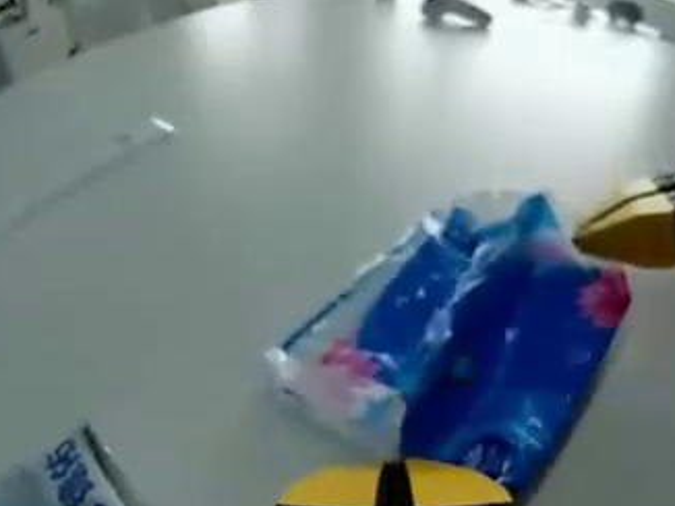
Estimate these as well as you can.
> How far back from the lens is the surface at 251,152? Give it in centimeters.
30.4 cm.
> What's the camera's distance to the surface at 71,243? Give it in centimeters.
23.6 cm.
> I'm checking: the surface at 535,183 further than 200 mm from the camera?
Yes.
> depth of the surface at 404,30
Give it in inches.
23.7 in.
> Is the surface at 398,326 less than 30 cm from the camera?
Yes.
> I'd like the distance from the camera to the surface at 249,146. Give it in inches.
12.2 in.
